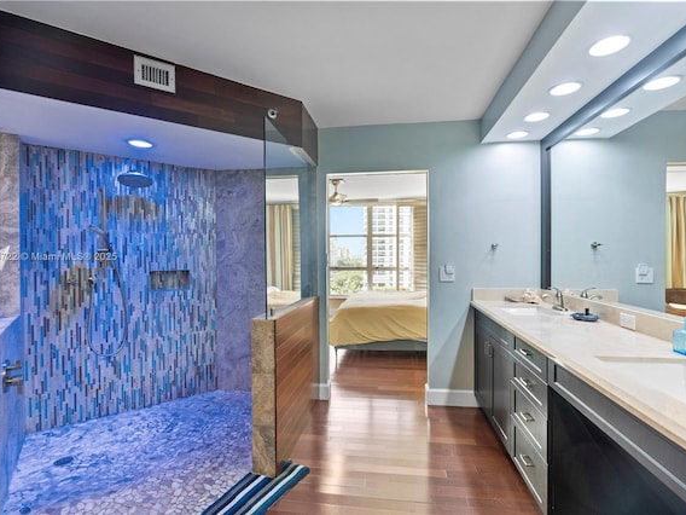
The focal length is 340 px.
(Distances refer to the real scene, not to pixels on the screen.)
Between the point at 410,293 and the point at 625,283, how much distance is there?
3419 millimetres

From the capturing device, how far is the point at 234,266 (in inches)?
131

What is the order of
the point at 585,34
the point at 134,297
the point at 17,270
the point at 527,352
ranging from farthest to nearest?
the point at 134,297 → the point at 17,270 → the point at 527,352 → the point at 585,34

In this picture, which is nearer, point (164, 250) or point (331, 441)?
point (331, 441)

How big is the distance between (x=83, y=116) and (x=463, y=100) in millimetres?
2562

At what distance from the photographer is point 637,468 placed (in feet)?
4.79

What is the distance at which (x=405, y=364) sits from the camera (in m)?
4.20

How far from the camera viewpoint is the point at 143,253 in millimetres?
3000

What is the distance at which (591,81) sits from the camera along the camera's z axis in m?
1.92

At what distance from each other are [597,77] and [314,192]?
2188 millimetres

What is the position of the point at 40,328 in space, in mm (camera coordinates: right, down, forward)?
(-2210, 517, 2562)

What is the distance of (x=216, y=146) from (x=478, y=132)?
223 cm

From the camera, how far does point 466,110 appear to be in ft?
9.43

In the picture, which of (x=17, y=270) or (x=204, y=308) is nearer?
(x=17, y=270)

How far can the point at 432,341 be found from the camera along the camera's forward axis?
3153 mm

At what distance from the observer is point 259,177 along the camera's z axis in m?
3.29

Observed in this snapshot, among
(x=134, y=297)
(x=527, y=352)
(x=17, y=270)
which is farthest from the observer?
(x=134, y=297)

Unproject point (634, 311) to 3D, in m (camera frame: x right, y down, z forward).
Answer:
(1.66, 0.31, 1.93)

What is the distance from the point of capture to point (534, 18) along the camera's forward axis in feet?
5.56

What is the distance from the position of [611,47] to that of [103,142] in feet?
10.1

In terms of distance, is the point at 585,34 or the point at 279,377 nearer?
the point at 585,34

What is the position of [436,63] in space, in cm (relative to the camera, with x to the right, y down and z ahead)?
(58, -121, 214)

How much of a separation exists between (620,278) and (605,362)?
0.90 metres
